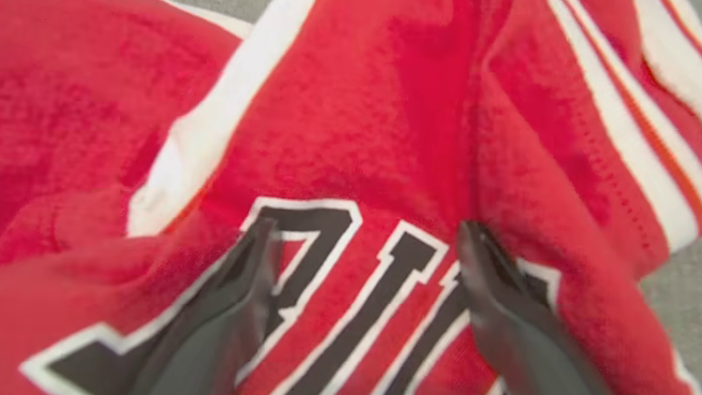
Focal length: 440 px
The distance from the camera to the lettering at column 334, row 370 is 9.0 cm.
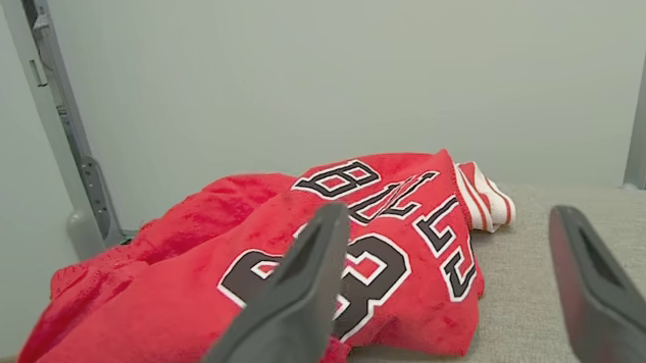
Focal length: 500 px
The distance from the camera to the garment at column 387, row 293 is 26.9 cm.
